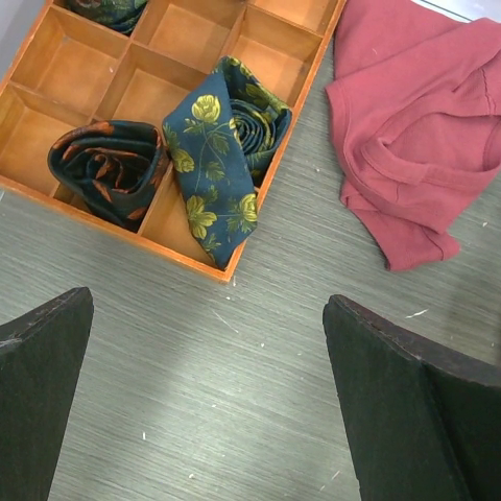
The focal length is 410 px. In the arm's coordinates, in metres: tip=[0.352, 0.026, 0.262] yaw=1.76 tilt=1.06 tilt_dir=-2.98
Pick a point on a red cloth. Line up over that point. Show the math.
Red cloth: at (425, 114)
Going straight down, the gripper lands at: (193, 316)
Offset right in the image ≈ 0.228 m
Offset up in the image ≈ 0.201 m
Image right, in the arm's axes = (cos(yaw), sin(yaw)) = (cos(1.76), sin(1.76)) = (-0.188, 0.982)
Image up, in the arm's axes = (-sin(yaw), cos(yaw)) = (-0.982, -0.188)
Move = offset right * image right + offset up * image up = 0.228 * (-0.188, 0.982) + 0.201 * (-0.982, -0.188) = (-0.240, 0.186) m
New position = tip + move = (0.352, 0.026) + (-0.240, 0.186) = (0.112, 0.212) m
Length of the move = sqrt((-0.240)^2 + 0.186^2) = 0.304 m
Lined up already (within 0.02 m)? 0.304 >= 0.02, so no
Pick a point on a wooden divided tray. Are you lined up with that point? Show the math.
Wooden divided tray: at (77, 73)
Going straight down, the gripper lands at: (193, 316)
Offset right in the image ≈ -0.123 m
Offset up in the image ≈ 0.244 m
Image right, in the arm's axes = (cos(yaw), sin(yaw)) = (cos(1.76), sin(1.76)) = (-0.188, 0.982)
Image up, in the arm's axes = (-sin(yaw), cos(yaw)) = (-0.982, -0.188)
Move = offset right * image right + offset up * image up = -0.123 * (-0.188, 0.982) + 0.244 * (-0.982, -0.188) = (-0.216, -0.167) m
New position = tip + move = (0.352, 0.026) + (-0.216, -0.167) = (0.136, -0.141) m
Length of the move = sqrt((-0.216)^2 + (-0.167)^2) = 0.273 m
Lined up (within 0.02 m)? 0.273 >= 0.02, so no
